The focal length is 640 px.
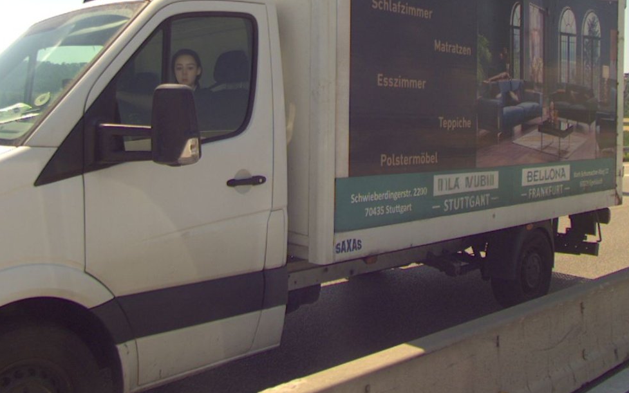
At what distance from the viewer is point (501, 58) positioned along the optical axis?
4.75m

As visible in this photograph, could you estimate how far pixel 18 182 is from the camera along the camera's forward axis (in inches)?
110

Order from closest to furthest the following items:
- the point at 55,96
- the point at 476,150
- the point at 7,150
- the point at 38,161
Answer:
the point at 38,161
the point at 7,150
the point at 55,96
the point at 476,150

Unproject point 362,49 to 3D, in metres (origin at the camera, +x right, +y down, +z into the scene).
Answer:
(0.29, -0.84, 3.80)

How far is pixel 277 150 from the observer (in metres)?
3.48

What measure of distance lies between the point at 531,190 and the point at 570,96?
95 cm

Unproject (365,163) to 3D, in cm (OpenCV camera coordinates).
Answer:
(30, -20, 385)

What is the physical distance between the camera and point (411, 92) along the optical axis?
401 cm

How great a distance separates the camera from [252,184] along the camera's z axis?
335 cm

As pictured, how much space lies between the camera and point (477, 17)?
449 centimetres

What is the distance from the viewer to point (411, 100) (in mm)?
4025

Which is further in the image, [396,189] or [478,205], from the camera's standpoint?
[478,205]

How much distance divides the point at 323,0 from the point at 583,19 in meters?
2.98

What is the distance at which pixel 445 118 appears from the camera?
14.1ft

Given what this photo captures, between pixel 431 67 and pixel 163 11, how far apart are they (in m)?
1.75

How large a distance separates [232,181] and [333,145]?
2.57 ft

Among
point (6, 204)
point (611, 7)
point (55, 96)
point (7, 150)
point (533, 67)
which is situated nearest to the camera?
point (6, 204)

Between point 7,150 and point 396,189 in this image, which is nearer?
point 7,150

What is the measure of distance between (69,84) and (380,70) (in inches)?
84.0

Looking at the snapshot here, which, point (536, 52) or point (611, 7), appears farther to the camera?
point (611, 7)

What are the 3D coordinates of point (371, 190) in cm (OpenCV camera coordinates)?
(33, -3, 385)

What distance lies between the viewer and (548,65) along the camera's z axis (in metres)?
5.27

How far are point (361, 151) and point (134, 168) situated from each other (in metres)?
1.48
